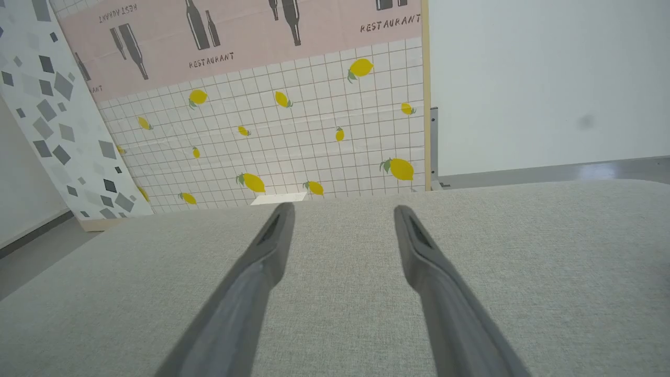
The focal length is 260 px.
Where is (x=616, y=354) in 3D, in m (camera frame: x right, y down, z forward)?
(0.193, 0.114, 0.164)

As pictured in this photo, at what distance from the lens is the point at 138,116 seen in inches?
39.24

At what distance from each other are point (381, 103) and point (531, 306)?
2.388 feet

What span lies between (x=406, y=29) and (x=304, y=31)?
30.2cm

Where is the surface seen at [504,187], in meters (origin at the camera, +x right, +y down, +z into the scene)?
(0.271, -0.001, 0.407)

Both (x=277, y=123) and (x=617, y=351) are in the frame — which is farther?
(x=277, y=123)

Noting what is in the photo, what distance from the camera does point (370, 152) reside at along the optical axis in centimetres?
91.1

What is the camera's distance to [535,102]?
2.973ft

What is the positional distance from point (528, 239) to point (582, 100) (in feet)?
3.167

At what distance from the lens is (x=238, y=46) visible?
32.64 inches

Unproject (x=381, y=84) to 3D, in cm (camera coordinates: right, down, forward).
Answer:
(14.8, -32.5, 81.0)

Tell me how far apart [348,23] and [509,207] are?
0.685 metres

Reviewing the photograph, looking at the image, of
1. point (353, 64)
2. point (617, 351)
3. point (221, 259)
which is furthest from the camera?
point (353, 64)

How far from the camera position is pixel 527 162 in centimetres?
100.2

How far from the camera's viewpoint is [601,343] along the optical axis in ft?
0.564

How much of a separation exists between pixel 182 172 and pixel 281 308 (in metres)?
1.038

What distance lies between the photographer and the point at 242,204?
1.115m

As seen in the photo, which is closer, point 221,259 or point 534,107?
point 221,259

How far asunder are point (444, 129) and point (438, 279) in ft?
3.402

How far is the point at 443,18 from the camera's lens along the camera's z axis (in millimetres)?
846

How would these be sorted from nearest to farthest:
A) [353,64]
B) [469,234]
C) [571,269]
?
[571,269], [469,234], [353,64]

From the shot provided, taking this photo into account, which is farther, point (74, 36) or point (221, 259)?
point (74, 36)

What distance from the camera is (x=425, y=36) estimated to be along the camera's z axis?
0.738 metres
